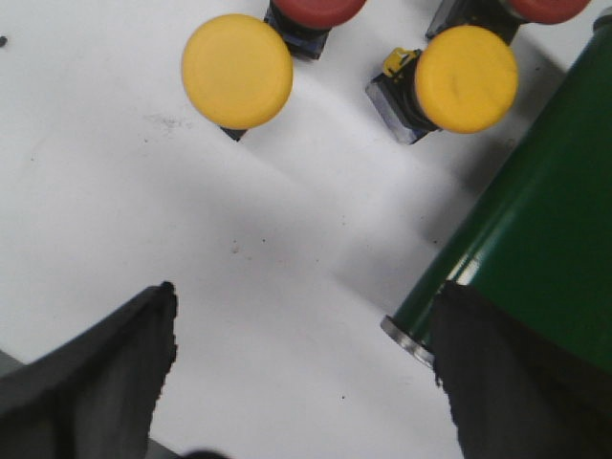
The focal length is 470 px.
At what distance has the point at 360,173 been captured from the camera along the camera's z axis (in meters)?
0.24

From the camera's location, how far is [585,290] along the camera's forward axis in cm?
18.9

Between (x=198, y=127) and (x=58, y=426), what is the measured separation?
182 millimetres

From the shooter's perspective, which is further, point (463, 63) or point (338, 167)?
point (338, 167)

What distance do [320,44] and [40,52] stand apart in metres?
0.13

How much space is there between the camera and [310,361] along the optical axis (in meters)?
0.25

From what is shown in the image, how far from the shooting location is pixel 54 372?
0.07 metres

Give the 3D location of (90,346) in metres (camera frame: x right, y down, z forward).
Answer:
(-0.038, 0.024, 0.084)

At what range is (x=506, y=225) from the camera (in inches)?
7.21

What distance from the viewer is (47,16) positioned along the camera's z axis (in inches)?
8.63

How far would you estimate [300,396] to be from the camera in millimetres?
254

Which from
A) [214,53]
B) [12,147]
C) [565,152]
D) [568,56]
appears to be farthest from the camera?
[568,56]

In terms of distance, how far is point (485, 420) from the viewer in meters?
0.09

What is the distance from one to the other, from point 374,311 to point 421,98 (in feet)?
0.41

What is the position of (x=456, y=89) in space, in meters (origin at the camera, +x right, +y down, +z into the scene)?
(0.054, -0.043, 0.171)

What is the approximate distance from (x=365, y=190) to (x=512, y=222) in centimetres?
8.1

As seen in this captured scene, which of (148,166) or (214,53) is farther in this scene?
(148,166)

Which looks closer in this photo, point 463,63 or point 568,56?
point 463,63

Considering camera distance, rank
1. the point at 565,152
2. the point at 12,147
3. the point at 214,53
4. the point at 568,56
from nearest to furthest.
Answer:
the point at 214,53 → the point at 565,152 → the point at 12,147 → the point at 568,56

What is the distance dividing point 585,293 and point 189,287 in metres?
0.18

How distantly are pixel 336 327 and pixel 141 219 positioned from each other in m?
0.12

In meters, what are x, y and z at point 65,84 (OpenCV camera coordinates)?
(-0.114, -0.058, 0.223)

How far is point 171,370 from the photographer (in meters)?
0.24
